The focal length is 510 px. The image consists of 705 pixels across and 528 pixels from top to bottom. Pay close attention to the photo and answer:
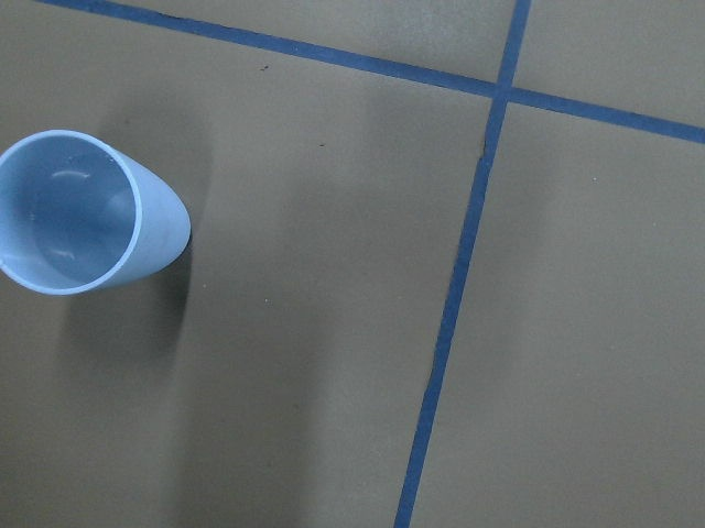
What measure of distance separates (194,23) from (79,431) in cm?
28.7

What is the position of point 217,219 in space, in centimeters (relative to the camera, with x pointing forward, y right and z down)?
(34.2, -9.1, -2.9)

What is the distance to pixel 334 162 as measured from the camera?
34.0cm

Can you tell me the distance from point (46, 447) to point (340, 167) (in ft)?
0.904

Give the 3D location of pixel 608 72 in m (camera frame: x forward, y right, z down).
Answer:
(0.336, 0.168, -0.126)

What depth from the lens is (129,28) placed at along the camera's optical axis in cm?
34.4

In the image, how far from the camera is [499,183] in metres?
0.338

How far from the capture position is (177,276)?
343mm

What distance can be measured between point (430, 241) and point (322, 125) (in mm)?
106

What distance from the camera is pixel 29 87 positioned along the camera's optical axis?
13.60 inches

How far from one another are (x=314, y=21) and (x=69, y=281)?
0.223 metres

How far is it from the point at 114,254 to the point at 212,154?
9.1cm

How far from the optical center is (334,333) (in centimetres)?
34.0

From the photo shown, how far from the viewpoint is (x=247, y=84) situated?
0.342 metres

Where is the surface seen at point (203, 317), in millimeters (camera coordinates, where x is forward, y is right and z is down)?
(342, -101, 37)

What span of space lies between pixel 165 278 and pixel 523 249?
24.0 cm

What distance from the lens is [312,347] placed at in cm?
34.1

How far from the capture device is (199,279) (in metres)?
0.342
